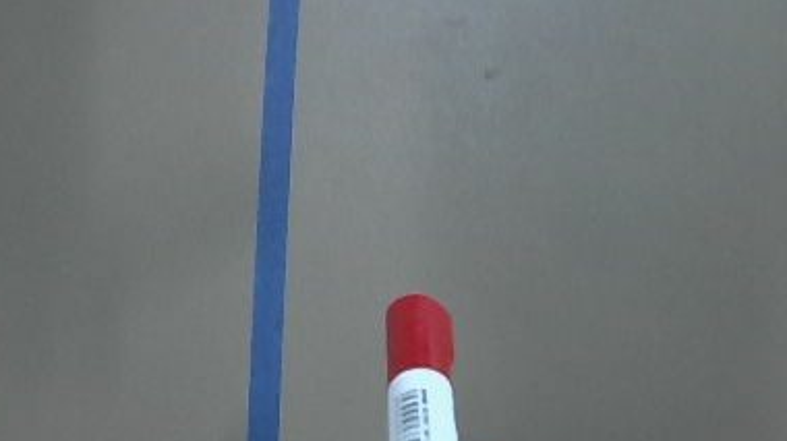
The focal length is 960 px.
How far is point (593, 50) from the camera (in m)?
0.355
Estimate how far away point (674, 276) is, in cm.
35.5
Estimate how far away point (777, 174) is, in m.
0.372
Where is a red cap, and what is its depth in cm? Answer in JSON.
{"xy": [421, 340], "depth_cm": 21.9}
